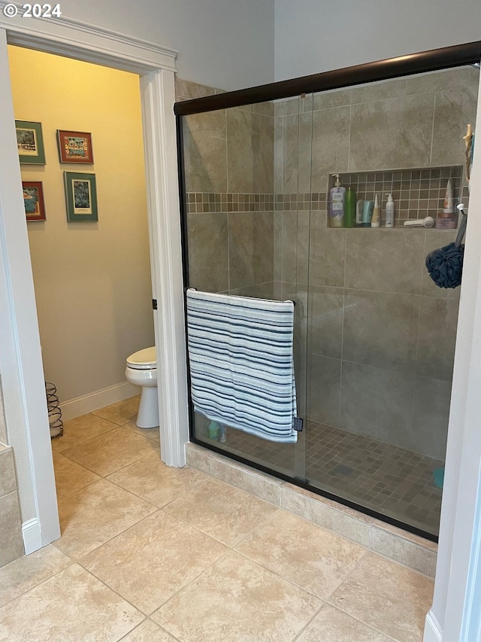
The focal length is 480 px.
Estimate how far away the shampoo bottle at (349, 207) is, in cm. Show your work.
Endpoints: (351, 187), (349, 227)
Physical size: about 21.9 cm
Apparent size = sqrt((351 - 349)^2 + (227 - 187)^2) = 40 px
Distance from the camera = focal length * physical size / apparent size = 480 * 21.9 / 40 = 262.8 cm
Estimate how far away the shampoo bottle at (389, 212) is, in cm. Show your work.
Endpoints: (390, 193), (389, 228)
Physical size: about 17.7 cm
Apparent size = sqrt((390 - 389)^2 + (228 - 193)^2) = 35 px
Distance from the camera = focal length * physical size / apparent size = 480 * 17.7 / 35 = 242.7 cm
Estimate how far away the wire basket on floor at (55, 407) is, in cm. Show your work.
Endpoints: (50, 382), (56, 437)
Physical size: about 36.9 cm
Apparent size = sqrt((56 - 50)^2 + (437 - 382)^2) = 55 px
Distance from the camera = focal length * physical size / apparent size = 480 * 36.9 / 55 = 322.0 cm
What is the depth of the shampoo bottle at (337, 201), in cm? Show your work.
Endpoints: (338, 174), (334, 227)
Physical size: about 28.7 cm
Apparent size = sqrt((338 - 334)^2 + (227 - 174)^2) = 53 px
Distance from the camera = focal length * physical size / apparent size = 480 * 28.7 / 53 = 259.9 cm
